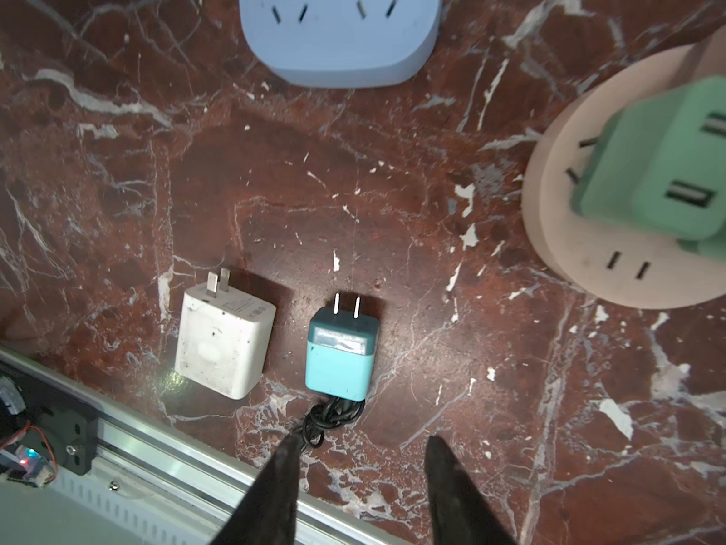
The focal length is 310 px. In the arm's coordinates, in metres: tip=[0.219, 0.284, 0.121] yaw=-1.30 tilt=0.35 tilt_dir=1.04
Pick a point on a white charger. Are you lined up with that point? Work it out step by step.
White charger: pixel (223, 339)
Spot straight below the gripper: (397, 320)
Offset right in the image ≈ -0.106 m
Offset up in the image ≈ -0.010 m
Image right, in the arm's axes = (cos(yaw), sin(yaw)) = (cos(-1.30), sin(-1.30)) = (0.267, -0.964)
Image up, in the arm's axes = (-sin(yaw), cos(yaw)) = (0.964, 0.267)
Move = offset right × image right + offset up × image up = -0.106 × (0.267, -0.964) + (-0.010) × (0.964, 0.267) = (-0.038, 0.100) m
New position = tip + move = (0.219, 0.284) + (-0.038, 0.100) = (0.181, 0.384) m
Length of the move = √((-0.038)² + 0.100²) = 0.107 m
Lined up (within 0.02 m)? 0.107 ≥ 0.02, so no
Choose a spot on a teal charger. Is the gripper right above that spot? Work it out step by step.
Teal charger: pixel (341, 353)
Spot straight below the gripper: (397, 320)
Offset right in the image ≈ -0.029 m
Offset up in the image ≈ -0.013 m
Image right, in the arm's axes = (cos(yaw), sin(yaw)) = (cos(-1.30), sin(-1.30)) = (0.267, -0.964)
Image up, in the arm's axes = (-sin(yaw), cos(yaw)) = (0.964, 0.267)
Move = offset right × image right + offset up × image up = -0.029 × (0.267, -0.964) + (-0.013) × (0.964, 0.267) = (-0.020, 0.024) m
New position = tip + move = (0.219, 0.284) + (-0.020, 0.024) = (0.199, 0.308) m
Length of the move = √((-0.020)² + 0.024²) = 0.031 m
Lined up (within 0.02 m)? 0.031 ≥ 0.02, so no
